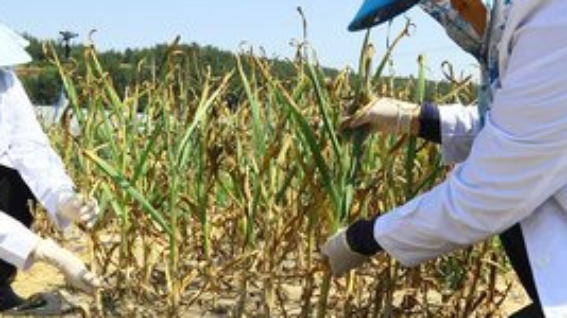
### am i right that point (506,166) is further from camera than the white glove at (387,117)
no

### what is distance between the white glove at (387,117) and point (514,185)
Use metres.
roughly 0.387 m

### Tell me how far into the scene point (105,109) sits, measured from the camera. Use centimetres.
217.2 cm, roughly.

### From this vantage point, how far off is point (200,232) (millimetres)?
Estimated at 2002 mm.

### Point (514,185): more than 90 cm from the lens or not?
yes

